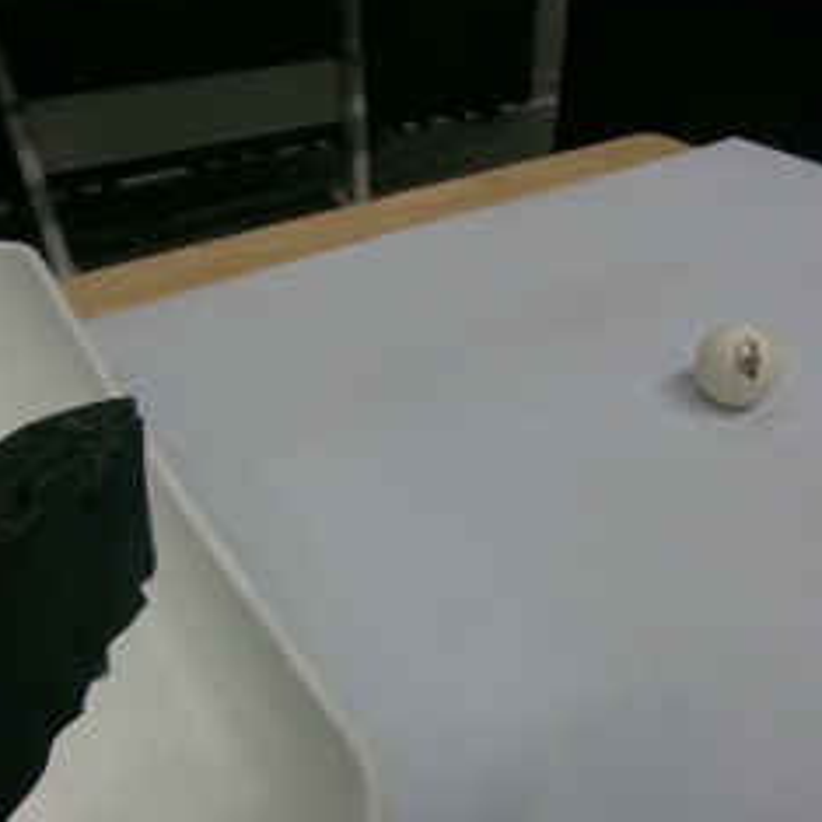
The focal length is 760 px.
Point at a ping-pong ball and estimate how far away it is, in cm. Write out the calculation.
Position in the image: (736, 362)
Edge pixels: (694, 367), (778, 367)
Span in the image = 778 - 694 = 84 px
True span ~ 3.8 cm
Distance = focal length * true span / span in the image = 760 * 3.8 / 84 = 34.4 cm
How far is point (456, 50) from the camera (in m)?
2.428
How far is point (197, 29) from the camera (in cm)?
171.9
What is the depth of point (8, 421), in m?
0.322
